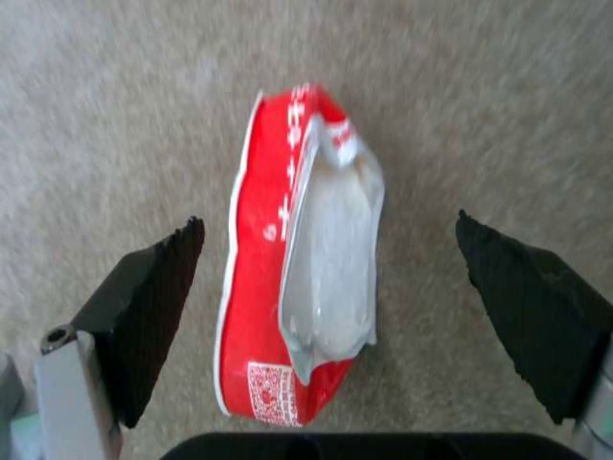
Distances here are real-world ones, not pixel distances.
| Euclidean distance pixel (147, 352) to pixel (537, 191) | 19 centimeters |
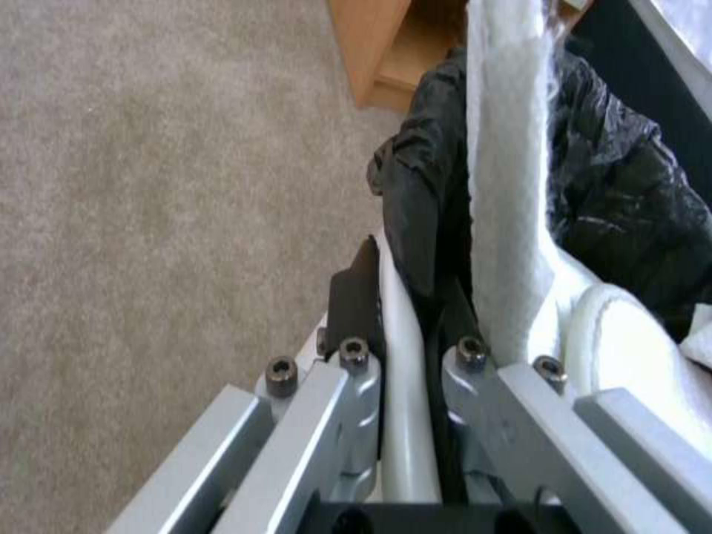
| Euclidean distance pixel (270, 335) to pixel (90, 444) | 20 centimeters |
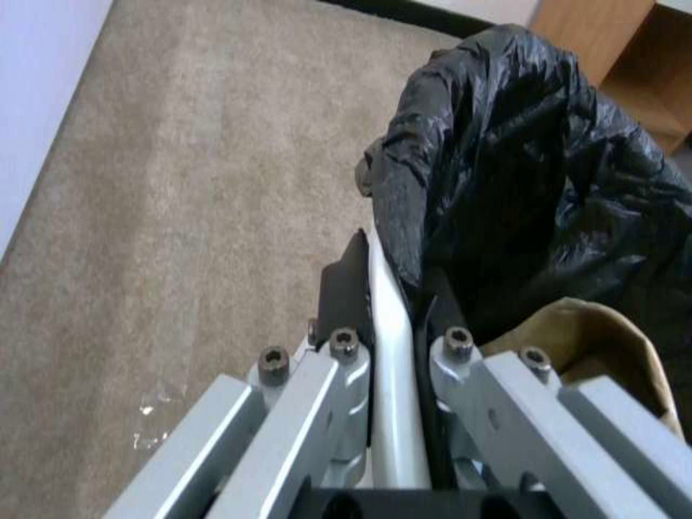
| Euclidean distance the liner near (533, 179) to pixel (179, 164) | 56 centimeters |
